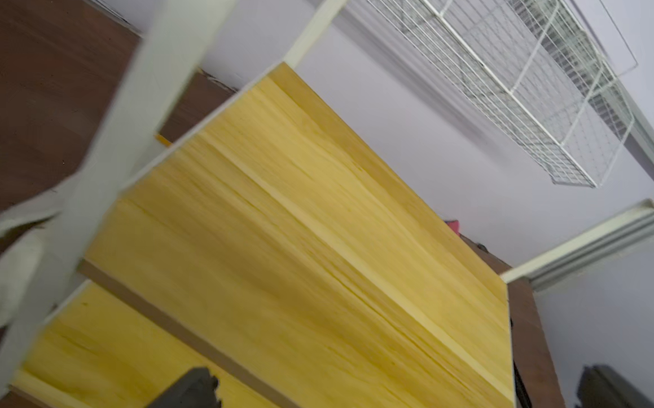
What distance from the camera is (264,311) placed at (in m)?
0.201

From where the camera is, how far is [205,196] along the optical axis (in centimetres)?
21.1

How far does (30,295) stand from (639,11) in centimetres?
66.5

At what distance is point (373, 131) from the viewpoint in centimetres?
65.7

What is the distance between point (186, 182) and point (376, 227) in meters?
0.134

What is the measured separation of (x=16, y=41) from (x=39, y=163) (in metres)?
0.131

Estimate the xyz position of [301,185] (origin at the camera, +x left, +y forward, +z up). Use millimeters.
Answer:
(15, 255, 12)

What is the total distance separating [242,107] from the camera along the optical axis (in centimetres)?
25.6

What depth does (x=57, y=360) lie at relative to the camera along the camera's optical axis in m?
0.300

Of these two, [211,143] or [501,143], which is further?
[501,143]

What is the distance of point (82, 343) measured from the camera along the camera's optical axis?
1.020 feet

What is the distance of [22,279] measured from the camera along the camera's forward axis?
1.082ft

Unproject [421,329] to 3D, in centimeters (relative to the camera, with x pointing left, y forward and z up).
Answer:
(-6.7, 26.3, -8.1)

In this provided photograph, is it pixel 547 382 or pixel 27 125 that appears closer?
pixel 27 125

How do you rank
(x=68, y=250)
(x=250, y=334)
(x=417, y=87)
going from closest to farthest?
(x=68, y=250) < (x=250, y=334) < (x=417, y=87)

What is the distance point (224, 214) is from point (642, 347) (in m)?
0.872

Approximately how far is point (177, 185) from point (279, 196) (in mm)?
58

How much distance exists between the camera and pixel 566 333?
812 mm

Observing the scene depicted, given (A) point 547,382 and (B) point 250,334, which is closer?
(B) point 250,334

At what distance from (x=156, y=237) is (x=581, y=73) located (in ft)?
1.988

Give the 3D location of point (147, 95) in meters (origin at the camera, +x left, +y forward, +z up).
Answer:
(0.045, 0.106, 0.027)

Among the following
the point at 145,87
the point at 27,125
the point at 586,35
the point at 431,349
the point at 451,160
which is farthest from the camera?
the point at 451,160

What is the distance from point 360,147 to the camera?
31.8cm
